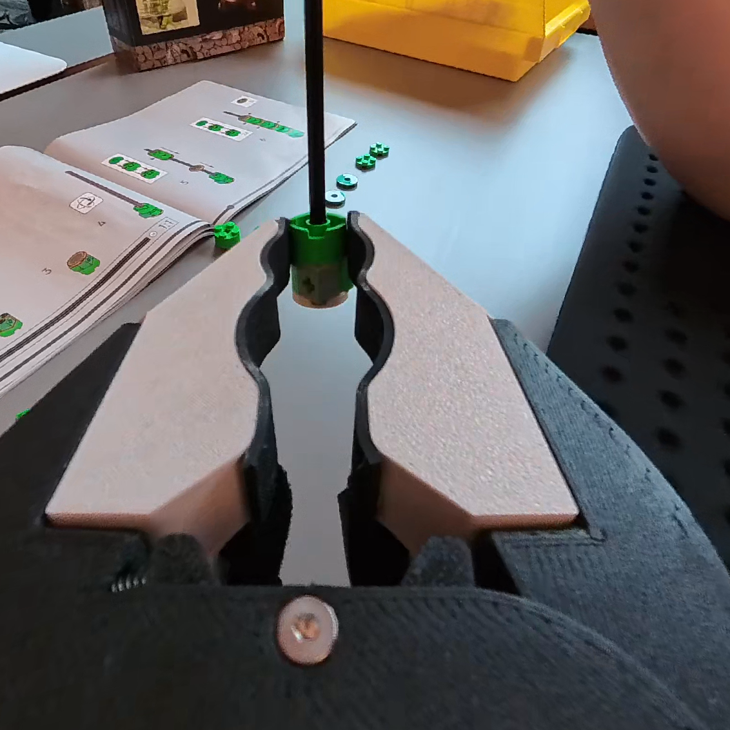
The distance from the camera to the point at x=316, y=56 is 11.0 centimeters.
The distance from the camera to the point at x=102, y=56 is 49.5 centimeters.
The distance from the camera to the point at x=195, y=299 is 9.8 centimeters.
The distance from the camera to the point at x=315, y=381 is 25.2 centimeters.
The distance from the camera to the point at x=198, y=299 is 9.8 centimeters.
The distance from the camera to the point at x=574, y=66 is 55.7 centimeters.
